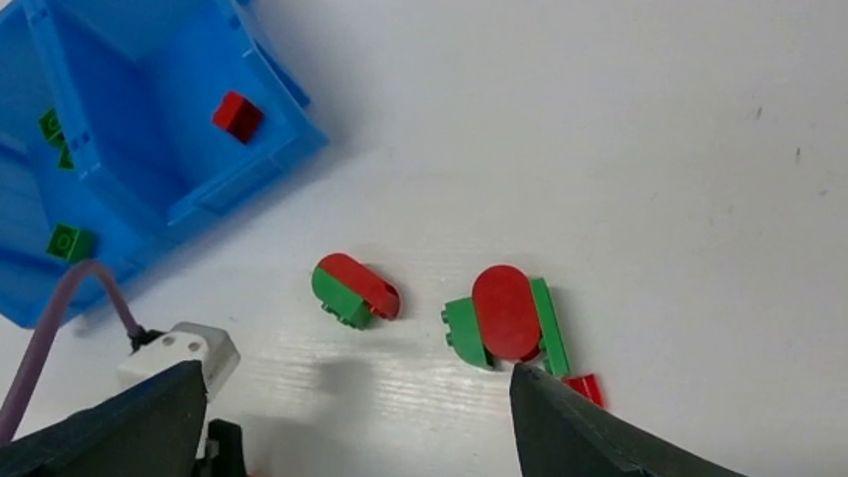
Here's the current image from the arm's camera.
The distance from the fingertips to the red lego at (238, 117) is 16.2 in.
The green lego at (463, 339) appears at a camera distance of 15.9 in.
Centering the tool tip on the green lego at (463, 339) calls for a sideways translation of 2.4 in right.
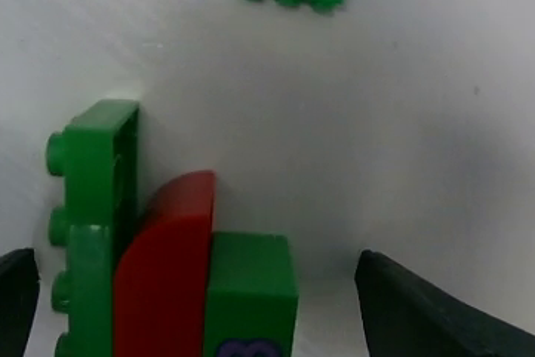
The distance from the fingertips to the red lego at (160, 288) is 1.2 in.
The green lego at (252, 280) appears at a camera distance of 4.9 in.
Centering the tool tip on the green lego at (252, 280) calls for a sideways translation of 0.5 in right.
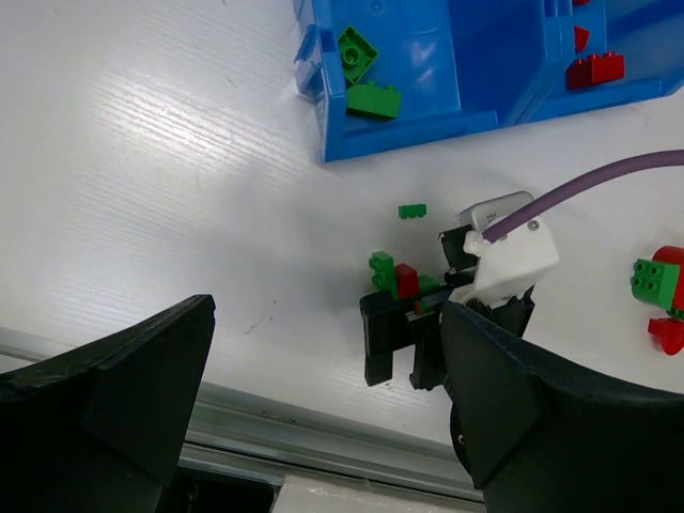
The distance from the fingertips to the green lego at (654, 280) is 16.8 in.
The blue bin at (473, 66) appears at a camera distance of 13.1 in.
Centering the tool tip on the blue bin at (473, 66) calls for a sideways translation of 4.3 in right.
